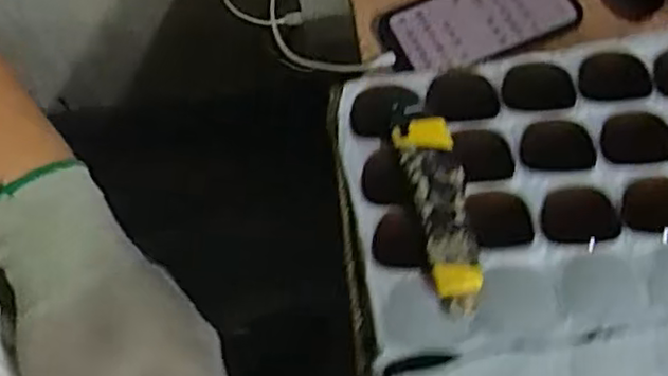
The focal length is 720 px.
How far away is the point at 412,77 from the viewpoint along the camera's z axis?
0.557 metres

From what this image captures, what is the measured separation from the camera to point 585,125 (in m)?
0.536

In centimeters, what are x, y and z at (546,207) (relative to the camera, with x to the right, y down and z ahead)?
(15.1, 1.4, 51.2)

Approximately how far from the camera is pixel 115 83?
1207 mm

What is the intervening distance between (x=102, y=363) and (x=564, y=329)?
0.308 meters

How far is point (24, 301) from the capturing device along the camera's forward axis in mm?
293

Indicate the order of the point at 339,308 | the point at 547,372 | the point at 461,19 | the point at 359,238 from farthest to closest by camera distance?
the point at 339,308
the point at 461,19
the point at 359,238
the point at 547,372

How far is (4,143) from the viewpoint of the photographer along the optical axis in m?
0.332

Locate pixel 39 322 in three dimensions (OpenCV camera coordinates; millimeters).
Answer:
(-119, 54, 289)

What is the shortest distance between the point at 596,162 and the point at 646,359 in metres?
0.145

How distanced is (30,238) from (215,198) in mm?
1011

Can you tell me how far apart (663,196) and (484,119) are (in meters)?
0.137

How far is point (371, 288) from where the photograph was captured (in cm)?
49.8

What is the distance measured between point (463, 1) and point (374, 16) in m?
0.078

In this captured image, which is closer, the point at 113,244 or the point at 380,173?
the point at 113,244

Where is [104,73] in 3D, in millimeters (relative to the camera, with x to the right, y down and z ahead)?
(-383, -190, 1194)

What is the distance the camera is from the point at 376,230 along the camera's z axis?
1.674ft

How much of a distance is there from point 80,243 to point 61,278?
0.021m

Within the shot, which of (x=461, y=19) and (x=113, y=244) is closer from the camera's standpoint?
(x=113, y=244)

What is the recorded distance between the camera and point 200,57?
116.5 centimetres

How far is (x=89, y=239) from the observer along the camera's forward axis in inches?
12.54

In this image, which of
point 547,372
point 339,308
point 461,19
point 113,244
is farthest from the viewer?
point 339,308

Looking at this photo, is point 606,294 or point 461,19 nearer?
point 606,294
